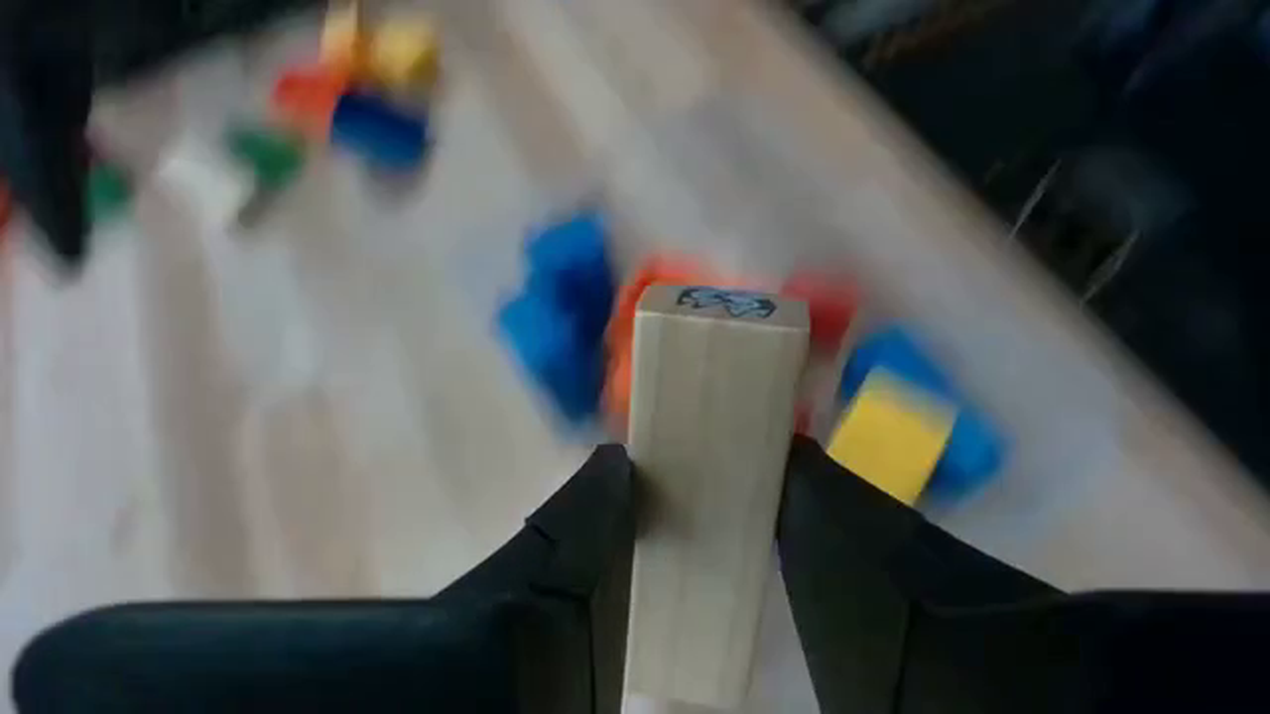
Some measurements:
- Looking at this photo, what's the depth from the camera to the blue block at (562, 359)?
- 22.7 centimeters.
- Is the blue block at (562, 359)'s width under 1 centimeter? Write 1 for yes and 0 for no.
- 0
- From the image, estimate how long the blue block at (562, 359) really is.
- 5.4 centimeters.
